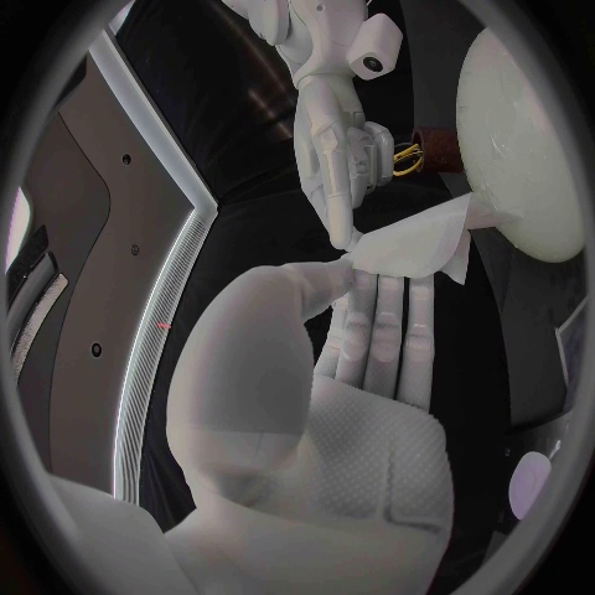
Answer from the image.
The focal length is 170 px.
Question: Tell me: pixel <163, 206> or pixel <197, 181>, which is nearer the camera?
Answer: pixel <163, 206>

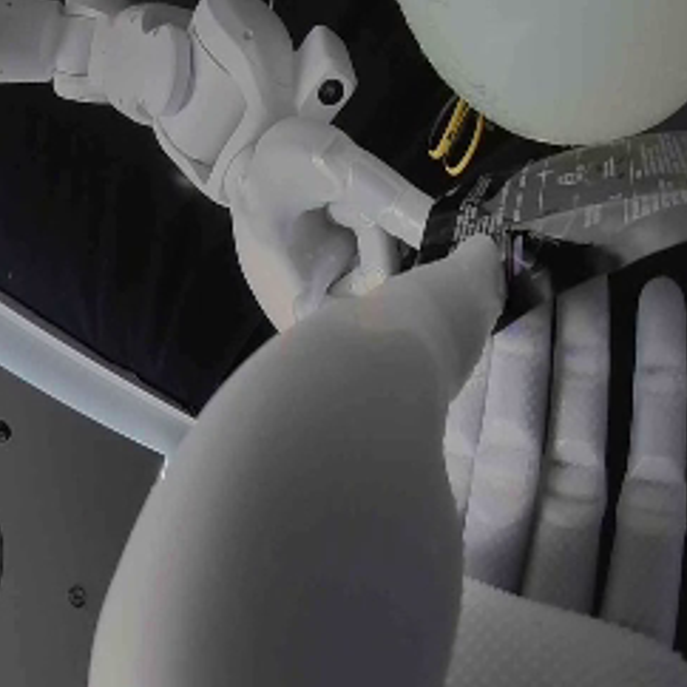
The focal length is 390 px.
Question: Tell me: pixel <171, 347> or pixel <55, 132>, which is nearer the camera?
Answer: pixel <55, 132>

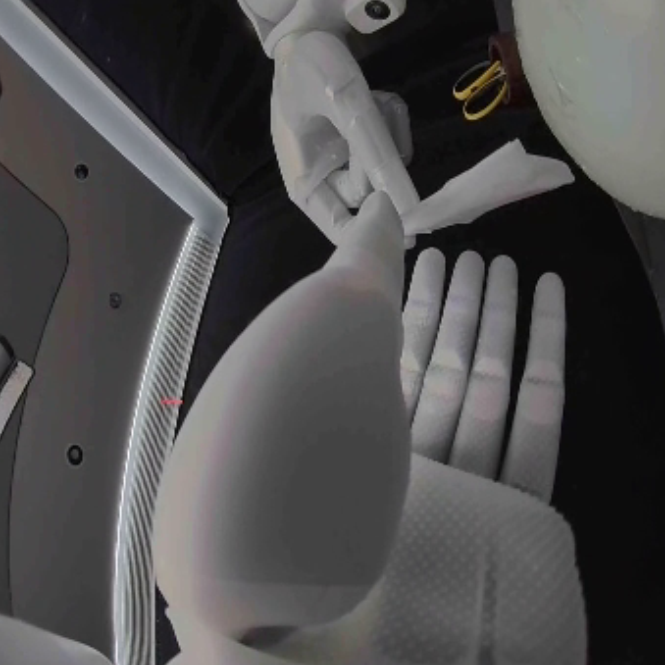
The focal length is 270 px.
Question: Tell me: pixel <114, 424> or pixel <218, 169>, which is nearer the camera?
Answer: pixel <114, 424>

